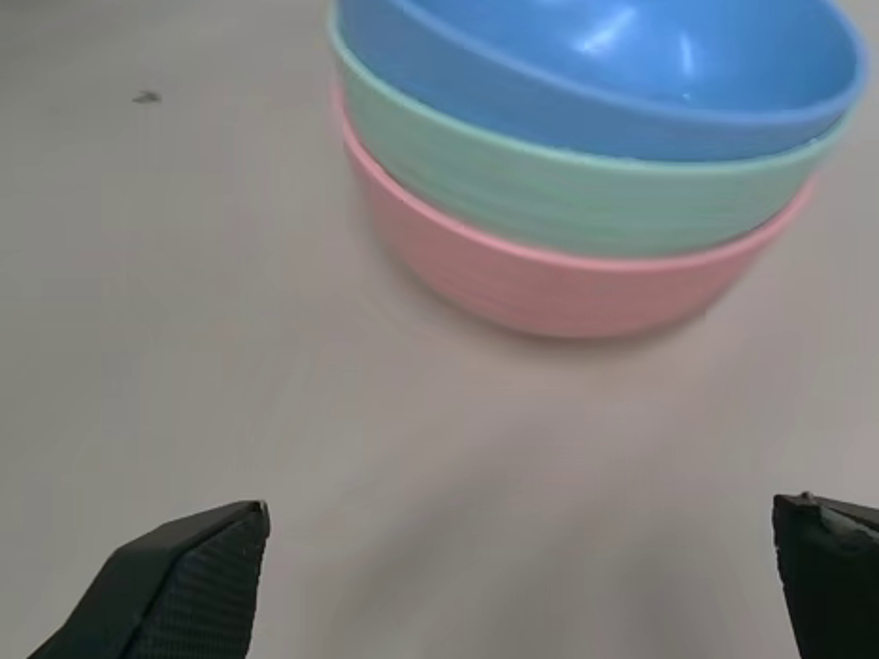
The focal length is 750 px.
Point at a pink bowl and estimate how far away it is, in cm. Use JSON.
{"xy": [529, 289], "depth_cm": 19.7}
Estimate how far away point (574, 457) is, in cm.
22.0
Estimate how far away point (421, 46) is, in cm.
17.3
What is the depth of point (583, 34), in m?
0.261
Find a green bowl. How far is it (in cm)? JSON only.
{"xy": [525, 191], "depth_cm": 17.3}
